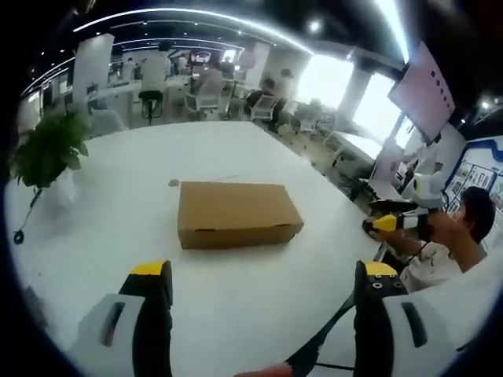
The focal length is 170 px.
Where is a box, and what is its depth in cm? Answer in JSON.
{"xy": [221, 215], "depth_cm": 36.0}
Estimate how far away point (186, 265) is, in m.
0.330
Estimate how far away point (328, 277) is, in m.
0.399
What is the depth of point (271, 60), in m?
3.801
